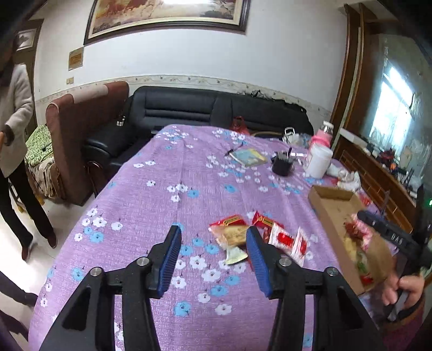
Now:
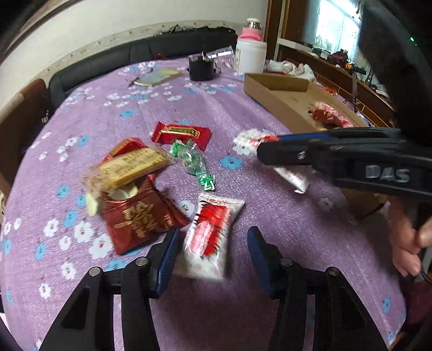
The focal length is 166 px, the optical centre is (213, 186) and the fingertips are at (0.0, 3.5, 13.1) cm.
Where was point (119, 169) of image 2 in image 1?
[237, 235]
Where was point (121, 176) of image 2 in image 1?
[238, 240]
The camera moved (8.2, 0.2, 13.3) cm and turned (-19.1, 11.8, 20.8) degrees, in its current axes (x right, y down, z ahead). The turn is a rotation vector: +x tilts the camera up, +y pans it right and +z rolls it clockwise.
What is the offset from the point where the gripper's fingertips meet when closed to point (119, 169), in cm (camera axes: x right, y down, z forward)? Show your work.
Match in image 1: (237, 235)
Lens distortion: too large to triangulate
Estimated depth ≈ 13.3 cm
Right of the camera ≈ -8.6 cm
Down from the camera ≈ -1.5 cm
Offset = (right, down, depth) − fingertips = (-8.6, -1.5, 13.3) − (0.0, 3.5, 13.1) = (-8.6, -5.0, 0.2) cm
Is that point where the fingertips would close? no
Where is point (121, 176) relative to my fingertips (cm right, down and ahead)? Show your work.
Match in image 1: (238, 240)
Lens distortion: too large to triangulate
Estimated depth ≈ 12.9 cm
Right of the camera ≈ -8.1 cm
Down from the camera ≈ -0.8 cm
Offset = (right, down, depth) − fingertips = (-8.1, -0.8, 12.9) − (0.0, 3.5, 13.1) = (-8.1, -4.3, -0.2) cm
Is that point where the fingertips would close? no
